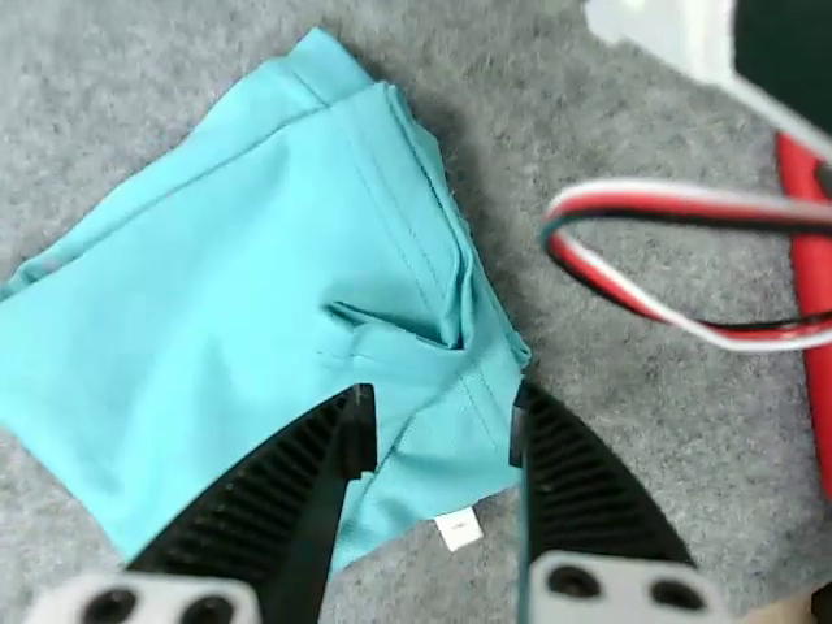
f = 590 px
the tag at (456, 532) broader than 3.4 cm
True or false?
false
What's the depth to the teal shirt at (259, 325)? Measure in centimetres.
21.0 cm, roughly.
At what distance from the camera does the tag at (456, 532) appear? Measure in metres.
The camera is 0.220 m from the tag at (456, 532).
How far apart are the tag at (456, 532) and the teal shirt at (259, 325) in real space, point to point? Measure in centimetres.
They're about 10.5 cm apart.
